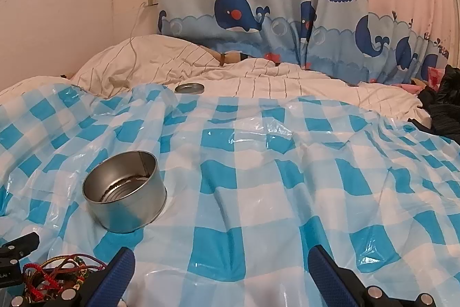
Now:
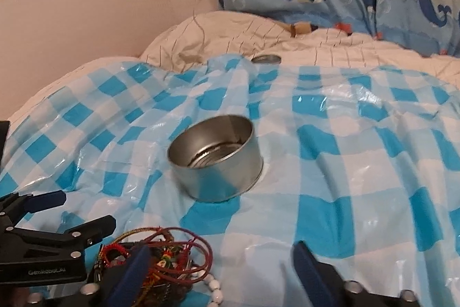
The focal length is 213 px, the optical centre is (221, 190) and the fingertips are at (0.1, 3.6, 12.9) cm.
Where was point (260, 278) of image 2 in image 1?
[157, 300]
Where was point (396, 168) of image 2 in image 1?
[291, 199]
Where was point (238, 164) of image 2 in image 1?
[142, 199]
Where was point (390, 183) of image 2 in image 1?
[280, 214]
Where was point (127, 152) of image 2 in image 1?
[50, 181]
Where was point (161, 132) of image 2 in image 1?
[80, 163]
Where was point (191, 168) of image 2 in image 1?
[102, 202]
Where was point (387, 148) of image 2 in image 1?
[285, 180]
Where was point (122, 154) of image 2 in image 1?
[46, 183]
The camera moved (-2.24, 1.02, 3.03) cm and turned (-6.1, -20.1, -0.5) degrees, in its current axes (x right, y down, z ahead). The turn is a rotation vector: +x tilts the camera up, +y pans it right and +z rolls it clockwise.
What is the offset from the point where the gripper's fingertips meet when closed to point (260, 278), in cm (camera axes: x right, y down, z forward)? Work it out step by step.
Same point in image 1: (157, 300)
Lens distortion: too large to triangulate
Depth by eye ≈ 13.7 cm
Right of the camera ≈ 2.7 cm
Down from the camera ≈ 6.1 cm
Offset = (right, down, depth) − fingertips = (2.7, 6.1, 13.7) − (0.1, 3.6, 12.9) = (2.6, 2.5, 0.8) cm
Between the fingers? no
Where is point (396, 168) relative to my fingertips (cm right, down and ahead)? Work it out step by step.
Same point in image 1: (291, 199)
Lens distortion: too large to triangulate
Depth by eye ≈ 15.3 cm
Right of the camera ≈ 16.8 cm
Down from the camera ≈ -2.1 cm
Offset = (right, down, depth) − fingertips = (16.8, -2.1, 15.3) − (0.1, 3.6, 12.9) = (16.7, -5.7, 2.4) cm
Between the fingers? no
